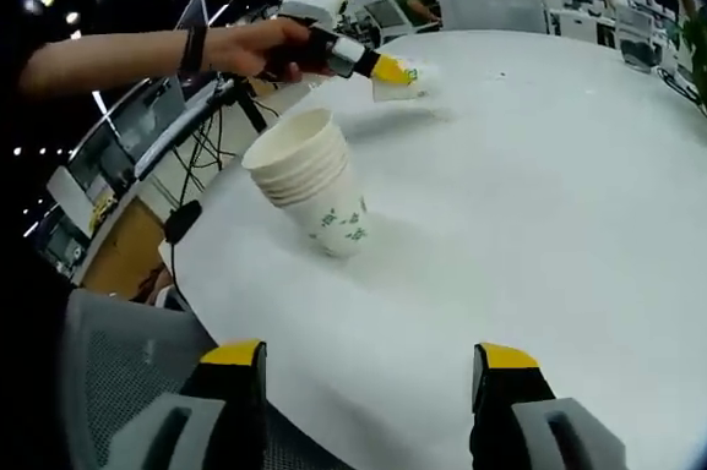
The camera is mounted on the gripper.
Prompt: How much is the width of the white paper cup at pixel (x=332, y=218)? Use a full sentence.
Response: Measured across, the white paper cup at pixel (x=332, y=218) comes to 5.4 centimeters.

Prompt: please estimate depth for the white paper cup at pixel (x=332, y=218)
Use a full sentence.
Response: The depth of the white paper cup at pixel (x=332, y=218) is 19.0 centimeters.

